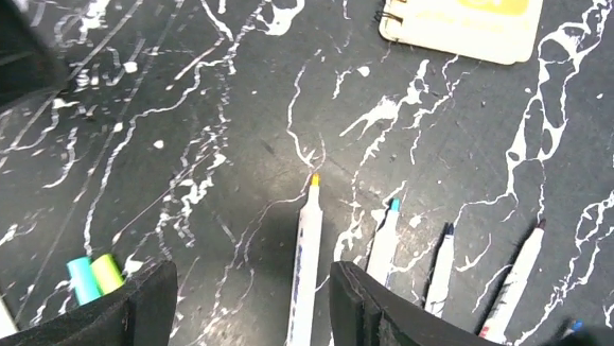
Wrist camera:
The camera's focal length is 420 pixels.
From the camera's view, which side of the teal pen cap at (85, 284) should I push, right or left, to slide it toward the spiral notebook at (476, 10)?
Left
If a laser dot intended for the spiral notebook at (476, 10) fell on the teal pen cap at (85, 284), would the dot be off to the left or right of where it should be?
Left
